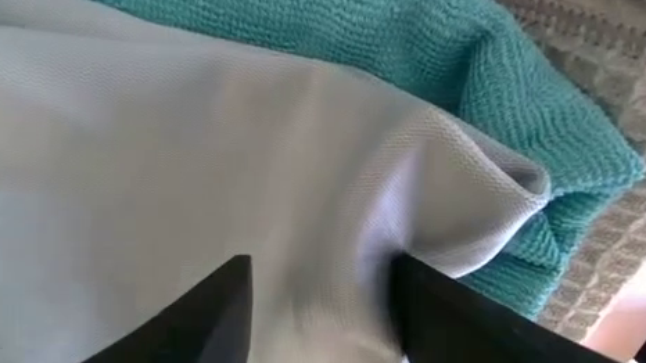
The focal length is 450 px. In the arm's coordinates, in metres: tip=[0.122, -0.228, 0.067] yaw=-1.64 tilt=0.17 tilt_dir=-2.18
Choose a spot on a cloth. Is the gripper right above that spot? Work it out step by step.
Cloth: pixel (92, 148)
Spot straight below the gripper: (333, 274)
Gap right in the picture ≈ -0.058 m
Gap up in the picture ≈ 0.025 m
Picture right, in the arm's axes = (cos(yaw), sin(yaw)) = (cos(-1.64), sin(-1.64)) = (-0.069, -0.998)
Picture up, in the arm's axes = (-sin(yaw), cos(yaw)) = (0.998, -0.069)
Move = gap right × picture right + gap up × picture up = -0.058 × (-0.069, -0.998) + 0.025 × (0.998, -0.069) = (0.029, 0.056) m
Target = tip + move = (0.122, -0.228) + (0.029, 0.056) = (0.151, -0.172) m
Length of the move = √(0.029² + 0.056²) = 0.063 m
Lined up (within 0.02 m)? 0.063 ≥ 0.02, so no
